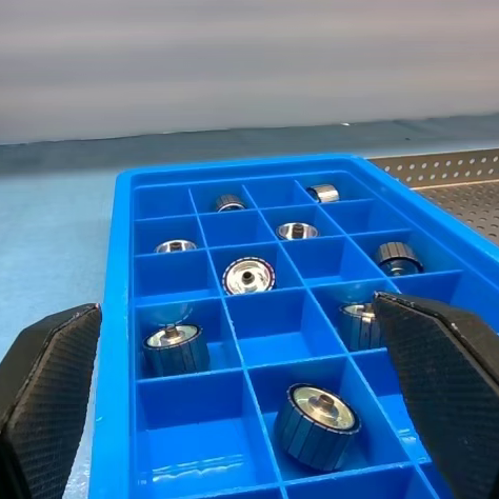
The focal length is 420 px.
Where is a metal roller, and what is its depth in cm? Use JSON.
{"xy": [317, 426], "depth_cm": 17.1}
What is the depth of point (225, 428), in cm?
20.4
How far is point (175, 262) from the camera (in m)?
0.28
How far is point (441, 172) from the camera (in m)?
0.46
